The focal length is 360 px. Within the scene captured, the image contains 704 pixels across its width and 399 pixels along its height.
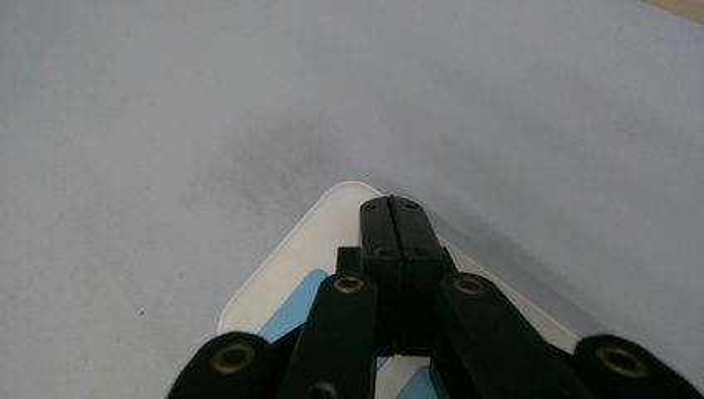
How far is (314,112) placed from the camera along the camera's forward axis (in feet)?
0.551

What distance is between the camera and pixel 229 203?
0.524ft

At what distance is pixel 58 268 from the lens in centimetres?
16.6

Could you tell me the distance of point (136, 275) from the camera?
157 millimetres

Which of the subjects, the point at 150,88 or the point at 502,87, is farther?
the point at 150,88

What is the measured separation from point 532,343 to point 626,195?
0.350 feet

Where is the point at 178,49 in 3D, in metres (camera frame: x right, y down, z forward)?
(-0.097, -0.084, 0.200)

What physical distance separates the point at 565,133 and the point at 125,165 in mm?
201

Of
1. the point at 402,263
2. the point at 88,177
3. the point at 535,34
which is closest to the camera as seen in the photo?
the point at 402,263

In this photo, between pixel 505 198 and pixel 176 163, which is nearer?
pixel 505 198

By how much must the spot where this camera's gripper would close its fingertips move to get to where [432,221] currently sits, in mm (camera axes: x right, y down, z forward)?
(23, 2, 28)

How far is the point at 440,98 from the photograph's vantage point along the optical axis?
0.158m

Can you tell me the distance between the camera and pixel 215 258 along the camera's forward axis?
152 millimetres

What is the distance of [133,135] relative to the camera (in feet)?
0.606

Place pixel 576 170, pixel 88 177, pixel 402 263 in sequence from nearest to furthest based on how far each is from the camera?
1. pixel 402 263
2. pixel 576 170
3. pixel 88 177

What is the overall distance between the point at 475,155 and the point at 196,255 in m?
0.124

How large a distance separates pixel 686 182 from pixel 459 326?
12.5 centimetres

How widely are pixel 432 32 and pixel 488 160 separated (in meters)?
0.071

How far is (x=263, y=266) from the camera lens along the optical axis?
0.117 meters

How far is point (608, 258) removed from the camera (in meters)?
0.125

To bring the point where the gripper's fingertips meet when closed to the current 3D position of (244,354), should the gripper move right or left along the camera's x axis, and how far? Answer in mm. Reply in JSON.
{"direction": "left", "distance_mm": 26}

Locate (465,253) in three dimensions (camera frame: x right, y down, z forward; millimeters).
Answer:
(42, 20, 133)

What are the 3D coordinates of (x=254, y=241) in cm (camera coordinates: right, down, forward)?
(-4.0, 1.8, 15.1)

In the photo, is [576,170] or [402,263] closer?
[402,263]

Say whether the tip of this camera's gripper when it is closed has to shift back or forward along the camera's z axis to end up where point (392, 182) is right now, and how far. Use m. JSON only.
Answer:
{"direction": "forward", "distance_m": 0.037}

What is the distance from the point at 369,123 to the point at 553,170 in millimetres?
77

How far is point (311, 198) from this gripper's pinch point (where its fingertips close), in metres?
0.048
